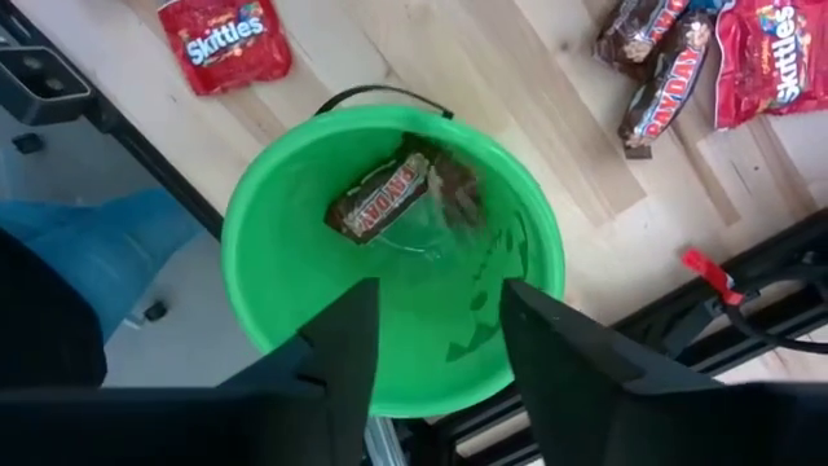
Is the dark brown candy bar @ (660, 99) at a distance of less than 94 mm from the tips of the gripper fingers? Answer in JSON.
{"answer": false}
